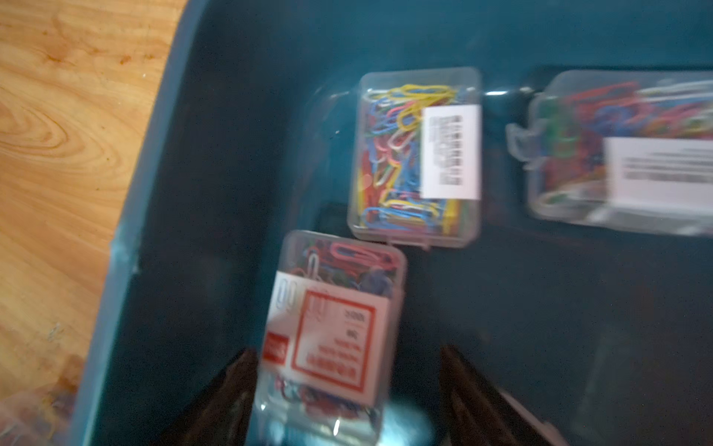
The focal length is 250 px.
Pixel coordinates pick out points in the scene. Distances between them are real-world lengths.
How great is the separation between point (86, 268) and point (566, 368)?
0.875 ft

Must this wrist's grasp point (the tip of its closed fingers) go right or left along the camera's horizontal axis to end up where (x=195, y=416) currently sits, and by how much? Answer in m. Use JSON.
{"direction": "left", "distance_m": 0.040}

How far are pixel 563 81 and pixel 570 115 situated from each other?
0.013m

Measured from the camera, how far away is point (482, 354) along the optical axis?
108 mm

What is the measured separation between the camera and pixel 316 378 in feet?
0.295

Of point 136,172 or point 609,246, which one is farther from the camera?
point 609,246

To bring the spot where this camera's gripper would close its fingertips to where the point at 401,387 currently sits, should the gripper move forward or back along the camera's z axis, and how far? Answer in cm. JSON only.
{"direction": "forward", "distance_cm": 1.7}

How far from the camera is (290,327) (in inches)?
3.76

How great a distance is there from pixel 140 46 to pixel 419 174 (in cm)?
22.1

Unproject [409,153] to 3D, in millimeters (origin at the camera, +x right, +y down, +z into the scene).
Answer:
(25, -25, 103)

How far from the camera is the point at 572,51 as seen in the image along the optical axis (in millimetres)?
104

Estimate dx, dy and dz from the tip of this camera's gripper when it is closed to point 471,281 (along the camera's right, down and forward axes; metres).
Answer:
(0.055, -0.023, 0.018)

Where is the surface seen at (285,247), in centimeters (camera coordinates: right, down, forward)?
(-2.7, 1.2, 10.5)

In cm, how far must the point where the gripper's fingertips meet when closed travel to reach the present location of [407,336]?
3.3

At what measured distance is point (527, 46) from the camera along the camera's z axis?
10.7 centimetres

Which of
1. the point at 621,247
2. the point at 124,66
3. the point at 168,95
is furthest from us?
the point at 124,66

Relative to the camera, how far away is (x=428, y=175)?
10.0 cm

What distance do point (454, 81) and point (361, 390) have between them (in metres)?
0.118

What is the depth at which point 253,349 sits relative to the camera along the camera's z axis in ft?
0.305

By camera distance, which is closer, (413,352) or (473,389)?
(473,389)

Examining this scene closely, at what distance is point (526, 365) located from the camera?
105mm

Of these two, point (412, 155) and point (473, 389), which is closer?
point (473, 389)

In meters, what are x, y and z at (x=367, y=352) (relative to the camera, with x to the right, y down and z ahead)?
(0.007, 0.044, 0.088)

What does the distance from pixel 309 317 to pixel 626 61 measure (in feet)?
0.524

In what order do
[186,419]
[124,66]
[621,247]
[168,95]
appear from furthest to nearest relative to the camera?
[124,66]
[621,247]
[168,95]
[186,419]

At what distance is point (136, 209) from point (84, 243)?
0.457ft

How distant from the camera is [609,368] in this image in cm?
9.9
